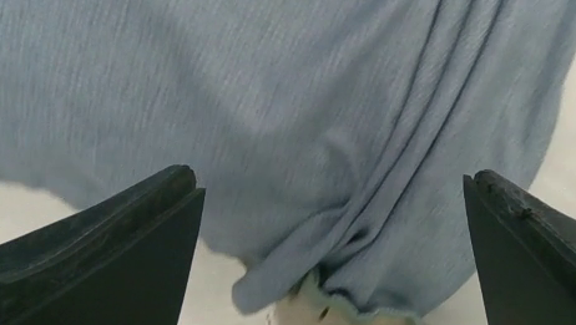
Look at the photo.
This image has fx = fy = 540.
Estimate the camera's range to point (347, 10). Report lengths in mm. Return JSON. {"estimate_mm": 241}
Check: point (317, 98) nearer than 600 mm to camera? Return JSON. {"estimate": true}
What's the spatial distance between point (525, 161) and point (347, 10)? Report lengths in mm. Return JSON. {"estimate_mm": 118}
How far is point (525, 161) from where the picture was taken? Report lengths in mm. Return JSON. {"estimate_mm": 264}
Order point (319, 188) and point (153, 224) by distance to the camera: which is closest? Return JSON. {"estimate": "point (153, 224)"}
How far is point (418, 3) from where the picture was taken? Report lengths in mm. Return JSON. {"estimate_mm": 243}
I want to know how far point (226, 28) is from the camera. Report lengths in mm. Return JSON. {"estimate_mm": 236}
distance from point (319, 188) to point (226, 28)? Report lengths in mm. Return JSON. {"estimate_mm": 87}
